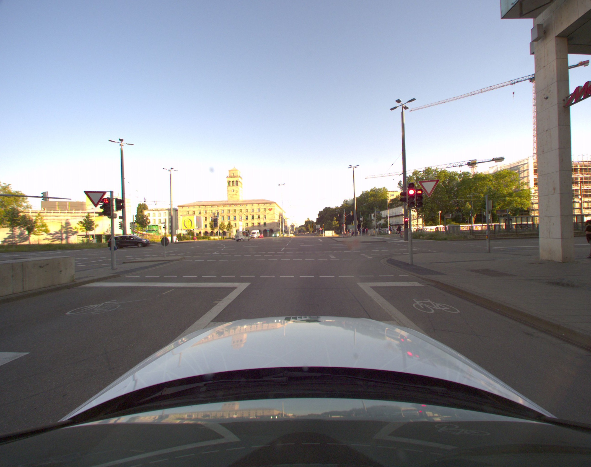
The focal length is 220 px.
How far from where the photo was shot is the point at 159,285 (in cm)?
662

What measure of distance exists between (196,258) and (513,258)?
16.8 m

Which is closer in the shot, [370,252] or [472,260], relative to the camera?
[472,260]

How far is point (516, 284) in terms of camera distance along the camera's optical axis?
5.84 m

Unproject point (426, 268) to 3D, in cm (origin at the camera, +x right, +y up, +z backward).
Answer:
(501, -142, -877)

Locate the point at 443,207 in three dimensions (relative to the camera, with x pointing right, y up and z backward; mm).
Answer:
(48375, 8114, -74258)

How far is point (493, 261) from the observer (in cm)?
973

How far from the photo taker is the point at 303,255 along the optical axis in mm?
14193

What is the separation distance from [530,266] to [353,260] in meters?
6.73

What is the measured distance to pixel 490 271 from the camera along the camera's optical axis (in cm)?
777

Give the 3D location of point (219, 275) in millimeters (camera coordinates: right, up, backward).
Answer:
(-2977, -1564, -8164)

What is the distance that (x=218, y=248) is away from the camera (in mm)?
22048

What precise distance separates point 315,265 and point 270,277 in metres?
3.22

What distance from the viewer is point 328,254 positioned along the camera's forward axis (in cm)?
1447

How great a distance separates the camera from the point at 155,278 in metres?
7.48

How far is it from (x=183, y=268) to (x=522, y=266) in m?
13.7

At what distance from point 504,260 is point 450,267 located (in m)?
3.40

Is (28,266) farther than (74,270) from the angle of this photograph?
No

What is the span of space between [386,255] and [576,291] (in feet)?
27.5

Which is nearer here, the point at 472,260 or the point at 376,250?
the point at 472,260

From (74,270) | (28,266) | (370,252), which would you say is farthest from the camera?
(370,252)

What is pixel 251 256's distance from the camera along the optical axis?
1386 cm

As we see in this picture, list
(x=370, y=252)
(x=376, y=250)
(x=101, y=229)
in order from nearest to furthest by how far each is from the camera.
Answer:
(x=370, y=252), (x=376, y=250), (x=101, y=229)
